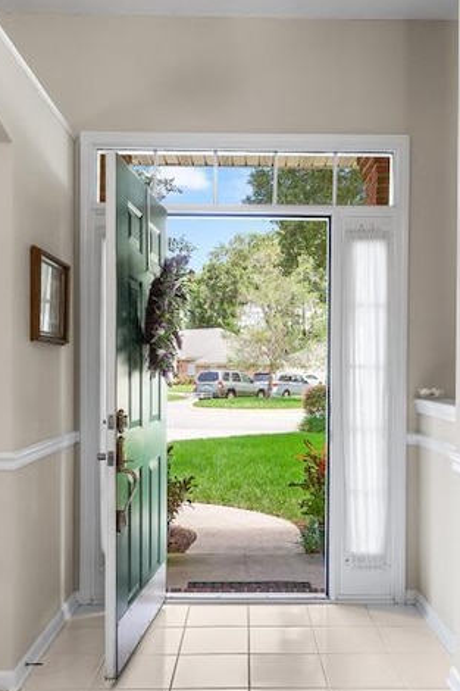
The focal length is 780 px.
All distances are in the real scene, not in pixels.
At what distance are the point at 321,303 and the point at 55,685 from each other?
5.93 m

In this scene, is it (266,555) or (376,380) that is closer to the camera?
(376,380)

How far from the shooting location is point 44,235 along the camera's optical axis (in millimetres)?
3705

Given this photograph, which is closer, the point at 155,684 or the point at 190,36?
the point at 155,684

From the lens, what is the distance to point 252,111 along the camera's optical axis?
13.9ft

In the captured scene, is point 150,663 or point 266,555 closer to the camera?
point 150,663

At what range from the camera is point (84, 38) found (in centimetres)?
428

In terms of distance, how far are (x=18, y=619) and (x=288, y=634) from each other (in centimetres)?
129

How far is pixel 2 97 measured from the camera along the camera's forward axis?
10.3 ft

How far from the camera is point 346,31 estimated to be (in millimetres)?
4264

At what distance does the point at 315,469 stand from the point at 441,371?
8.31ft

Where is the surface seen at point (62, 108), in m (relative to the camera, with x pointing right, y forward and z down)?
(-0.88, 4.27, -1.24)

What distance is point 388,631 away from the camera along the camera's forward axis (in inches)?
145

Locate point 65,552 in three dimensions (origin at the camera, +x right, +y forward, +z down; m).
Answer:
(-0.85, 3.97, 1.07)

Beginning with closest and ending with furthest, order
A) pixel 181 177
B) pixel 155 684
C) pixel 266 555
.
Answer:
pixel 155 684 < pixel 181 177 < pixel 266 555

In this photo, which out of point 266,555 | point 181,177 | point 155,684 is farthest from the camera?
point 266,555

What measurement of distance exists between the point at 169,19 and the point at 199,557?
4.14 meters

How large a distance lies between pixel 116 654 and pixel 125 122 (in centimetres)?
269

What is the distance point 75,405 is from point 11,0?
2063 mm

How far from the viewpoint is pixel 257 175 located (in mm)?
5220

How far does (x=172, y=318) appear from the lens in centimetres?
399

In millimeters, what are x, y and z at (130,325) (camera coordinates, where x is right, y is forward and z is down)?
(-451, 3568, -81)

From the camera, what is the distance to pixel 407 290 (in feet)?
13.8
